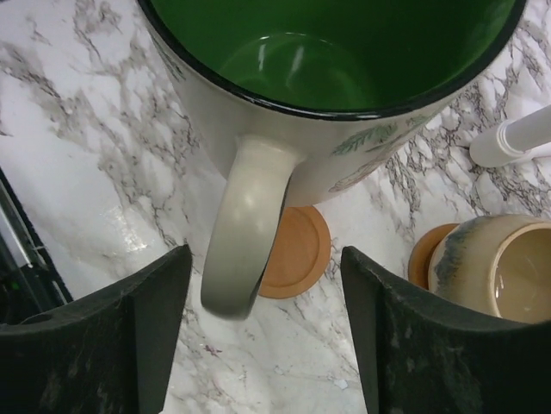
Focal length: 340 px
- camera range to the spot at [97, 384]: 3.0 inches
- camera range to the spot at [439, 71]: 4.4 inches
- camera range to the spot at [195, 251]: 11.4 inches
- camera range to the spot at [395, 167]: 12.3 inches
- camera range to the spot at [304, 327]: 11.4 inches
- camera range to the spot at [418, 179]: 12.4 inches
